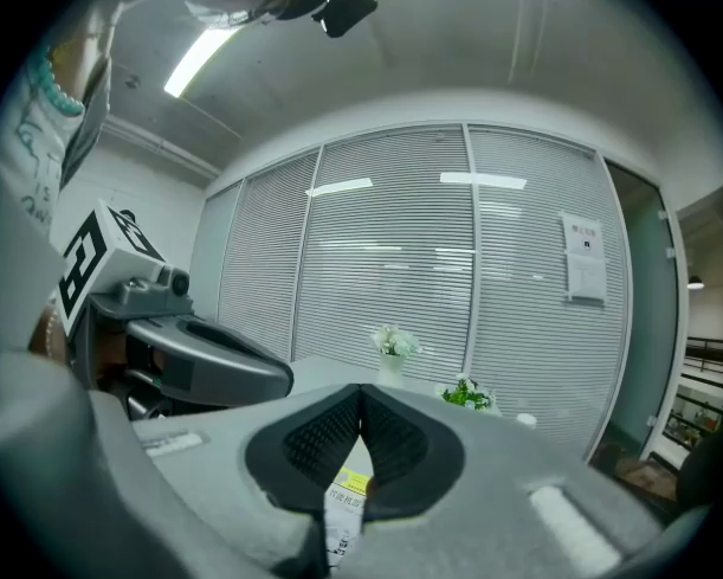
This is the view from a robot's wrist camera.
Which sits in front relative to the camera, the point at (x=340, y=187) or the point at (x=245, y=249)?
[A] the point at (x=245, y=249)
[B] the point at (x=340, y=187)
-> B
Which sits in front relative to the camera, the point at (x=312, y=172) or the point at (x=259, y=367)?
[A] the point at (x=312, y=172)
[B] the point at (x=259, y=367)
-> B
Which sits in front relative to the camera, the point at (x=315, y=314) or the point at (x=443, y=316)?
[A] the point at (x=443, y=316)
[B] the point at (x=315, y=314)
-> A
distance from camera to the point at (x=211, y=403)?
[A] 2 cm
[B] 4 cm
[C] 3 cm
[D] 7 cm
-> D
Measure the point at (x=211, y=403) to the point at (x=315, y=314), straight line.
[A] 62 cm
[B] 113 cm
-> B
